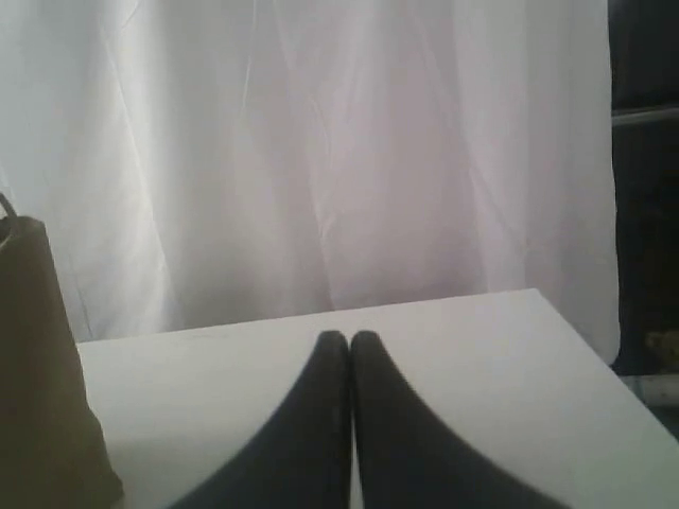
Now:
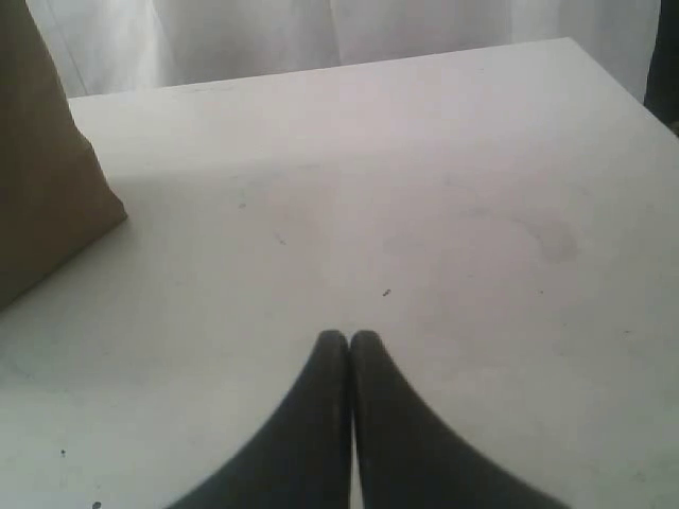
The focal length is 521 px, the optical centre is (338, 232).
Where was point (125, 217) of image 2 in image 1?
[122, 495]
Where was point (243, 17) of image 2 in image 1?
[245, 268]
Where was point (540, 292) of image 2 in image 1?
out of view
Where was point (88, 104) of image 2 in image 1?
[93, 351]
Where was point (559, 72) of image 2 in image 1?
[529, 326]
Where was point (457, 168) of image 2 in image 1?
hidden
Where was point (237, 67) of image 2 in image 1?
[236, 309]
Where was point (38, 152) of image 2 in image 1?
[53, 448]
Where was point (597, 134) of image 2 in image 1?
[572, 399]
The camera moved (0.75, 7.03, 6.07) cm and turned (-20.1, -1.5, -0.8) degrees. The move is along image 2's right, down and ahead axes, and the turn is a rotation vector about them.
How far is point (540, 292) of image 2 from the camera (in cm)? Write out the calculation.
Same point in image 1: out of view, so can't triangulate
Estimated depth ≈ 33.9 cm
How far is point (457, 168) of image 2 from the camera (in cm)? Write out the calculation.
Same point in image 1: hidden, so can't triangulate
Estimated depth ≈ 47.2 cm
